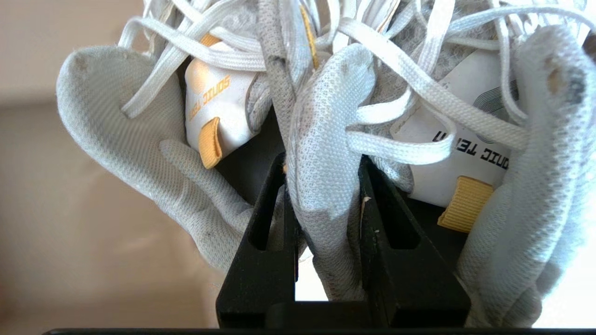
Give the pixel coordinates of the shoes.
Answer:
[326,107]

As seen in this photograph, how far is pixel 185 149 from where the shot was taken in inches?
5.90

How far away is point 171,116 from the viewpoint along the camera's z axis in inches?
5.91
